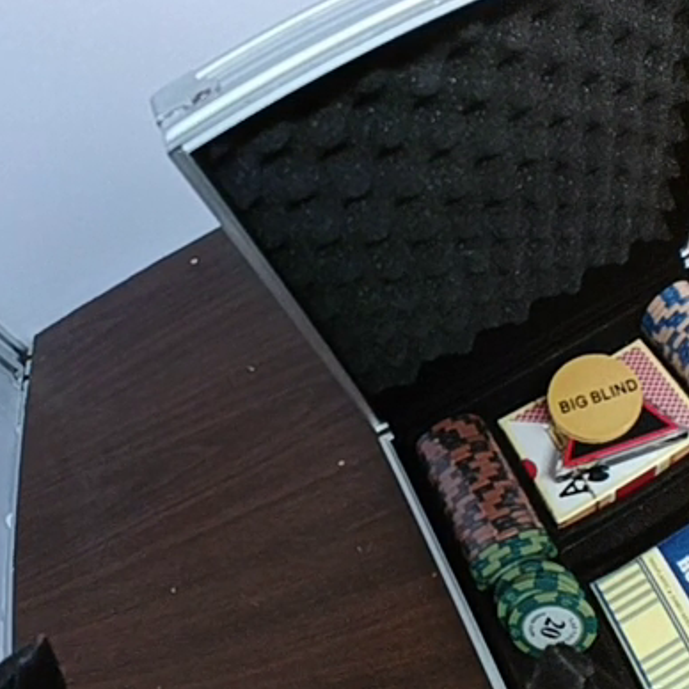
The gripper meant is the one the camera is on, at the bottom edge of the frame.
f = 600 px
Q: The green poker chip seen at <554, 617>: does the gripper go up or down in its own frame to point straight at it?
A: Down
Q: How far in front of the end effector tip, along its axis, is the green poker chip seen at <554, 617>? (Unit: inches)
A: 4.0 inches
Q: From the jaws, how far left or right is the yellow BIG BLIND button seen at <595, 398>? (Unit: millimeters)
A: Right: 143 millimeters
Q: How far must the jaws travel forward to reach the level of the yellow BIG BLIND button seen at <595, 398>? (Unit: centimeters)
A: 17.1 centimeters
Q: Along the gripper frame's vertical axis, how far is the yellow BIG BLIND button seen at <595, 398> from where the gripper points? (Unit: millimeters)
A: Down: 30 millimeters
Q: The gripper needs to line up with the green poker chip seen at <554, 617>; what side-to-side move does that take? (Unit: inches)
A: Right: 4.4 inches
